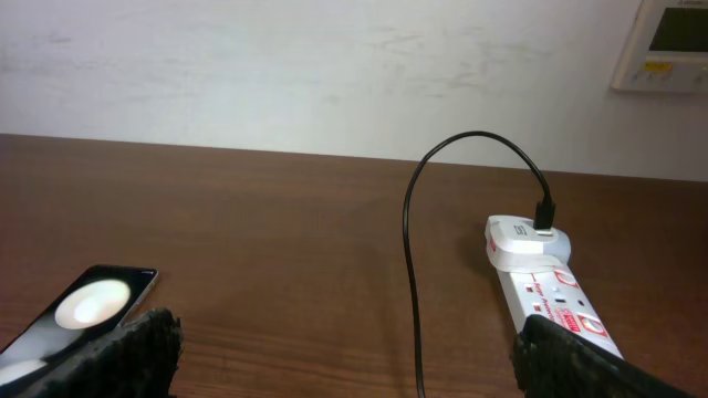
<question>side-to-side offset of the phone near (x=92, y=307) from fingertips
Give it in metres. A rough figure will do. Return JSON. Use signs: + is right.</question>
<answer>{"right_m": -0.22}</answer>
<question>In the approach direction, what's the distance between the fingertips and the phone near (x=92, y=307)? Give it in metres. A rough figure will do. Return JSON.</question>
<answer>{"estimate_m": 0.17}</answer>
